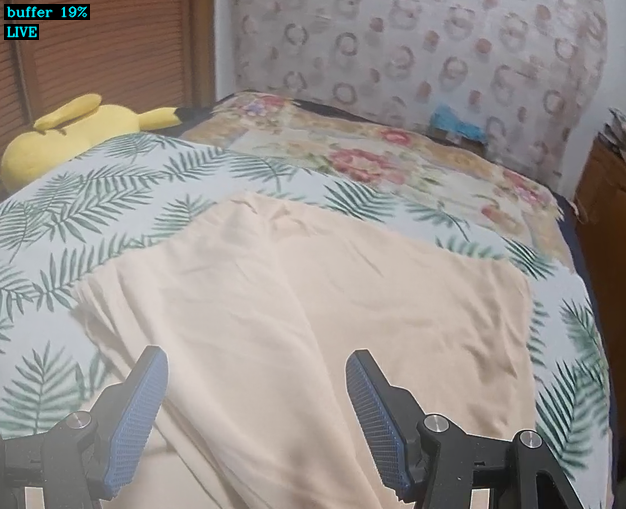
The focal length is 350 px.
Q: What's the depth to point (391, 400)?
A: 0.087 meters
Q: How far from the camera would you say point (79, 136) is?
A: 0.637 meters
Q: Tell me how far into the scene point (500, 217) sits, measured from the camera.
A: 0.957 meters
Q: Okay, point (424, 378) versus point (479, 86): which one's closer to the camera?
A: point (424, 378)
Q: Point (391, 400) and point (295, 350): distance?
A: 0.095 meters
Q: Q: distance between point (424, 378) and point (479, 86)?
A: 1.945 meters
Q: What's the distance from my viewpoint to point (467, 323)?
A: 0.232 meters
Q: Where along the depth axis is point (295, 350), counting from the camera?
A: 0.177 meters
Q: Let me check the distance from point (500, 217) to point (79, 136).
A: 1.172 meters
